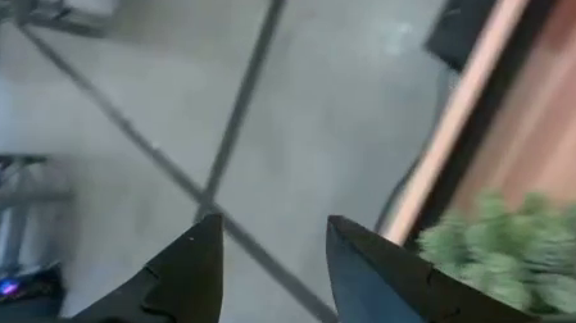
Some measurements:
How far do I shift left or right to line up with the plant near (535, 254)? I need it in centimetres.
17.2 centimetres right

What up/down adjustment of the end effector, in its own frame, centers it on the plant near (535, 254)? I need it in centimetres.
8.5 centimetres down

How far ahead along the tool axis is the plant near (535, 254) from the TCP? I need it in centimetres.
About 12.2 centimetres

